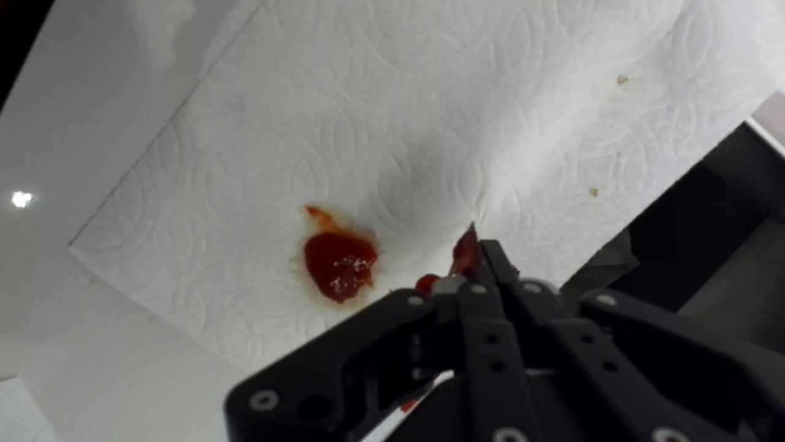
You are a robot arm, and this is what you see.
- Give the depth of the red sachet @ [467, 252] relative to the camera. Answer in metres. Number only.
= 0.154
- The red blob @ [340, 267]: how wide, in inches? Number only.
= 1.4
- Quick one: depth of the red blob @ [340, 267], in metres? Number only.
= 0.207
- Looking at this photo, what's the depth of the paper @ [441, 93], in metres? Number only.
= 0.190
